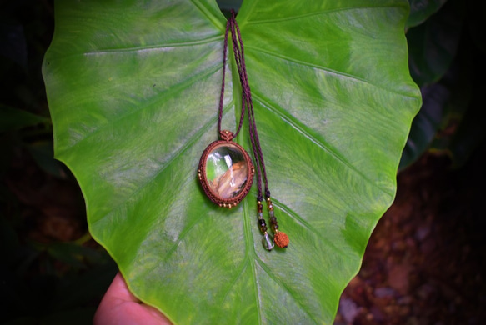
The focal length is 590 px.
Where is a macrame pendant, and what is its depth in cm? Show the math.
Location: (234, 160)
Endpoints: (231, 12), (266, 248)
Apparent span = √((266 − 231)² + (248 − 12)²) = 239 px
Real span ≈ 19.1 cm
Depth = focal length × real span ÷ apparent span = 590 × 19.1 ÷ 239 = 47.2 cm
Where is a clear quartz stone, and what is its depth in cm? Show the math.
Location: (226, 171)
Endpoints: (225, 143), (227, 197)
Apparent span = √((227 − 225)² + (197 − 143)²) = 54 px
Real span ≈ 4.3 cm
Depth = focal length × real span ÷ apparent span = 590 × 4.3 ÷ 54 = 47.0 cm
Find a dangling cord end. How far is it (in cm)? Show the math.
Location: (274, 227)
Endpoints: (267, 197), (283, 247)
Apparent span = √((283 − 267)² + (247 − 197)²) = 52 px
Real span ≈ 4.2 cm
Depth = focal length × real span ÷ apparent span = 590 × 4.2 ÷ 52 = 47.7 cm
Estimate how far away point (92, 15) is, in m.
0.454
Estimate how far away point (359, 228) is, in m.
0.468
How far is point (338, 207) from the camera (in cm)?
47.3
